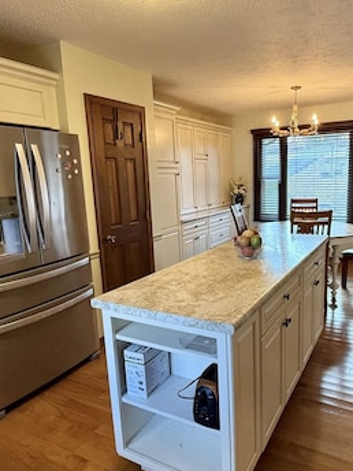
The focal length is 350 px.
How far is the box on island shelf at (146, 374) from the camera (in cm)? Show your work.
Endpoints: (145, 345), (145, 398)
Physical span ≈ 23.8 cm
Span in pixels = 398 - 345 = 53 px
Depth = focal length · physical span / span in pixels = 350 · 23.8 / 53 = 157.2 cm
